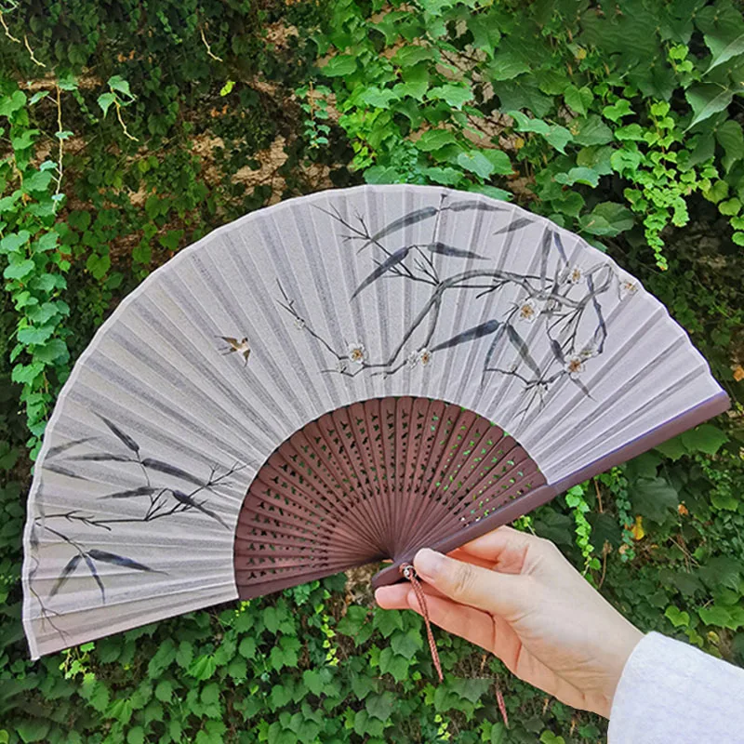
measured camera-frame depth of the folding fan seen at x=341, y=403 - 56 centimeters
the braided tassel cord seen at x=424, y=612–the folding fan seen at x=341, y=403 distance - 12 centimeters
